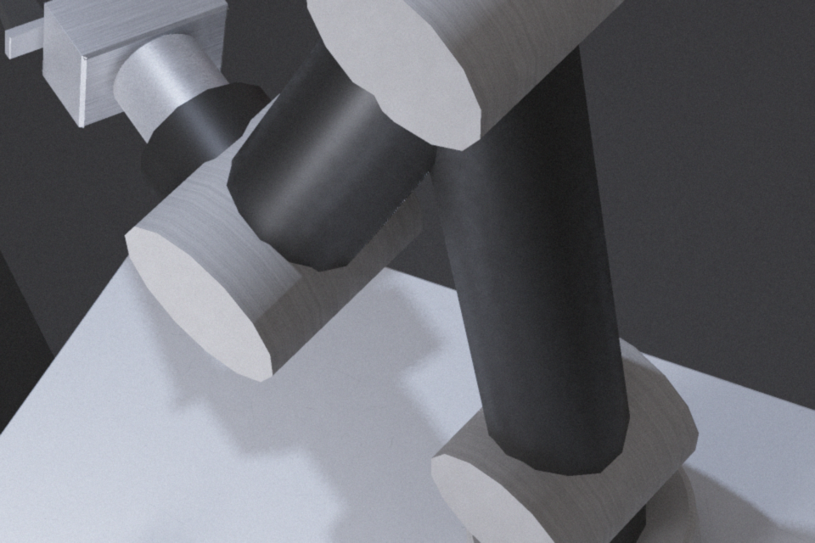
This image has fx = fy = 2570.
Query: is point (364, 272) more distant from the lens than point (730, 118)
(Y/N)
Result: N.
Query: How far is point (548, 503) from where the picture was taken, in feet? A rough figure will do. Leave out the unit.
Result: 5
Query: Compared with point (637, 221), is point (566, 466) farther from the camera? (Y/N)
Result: N.
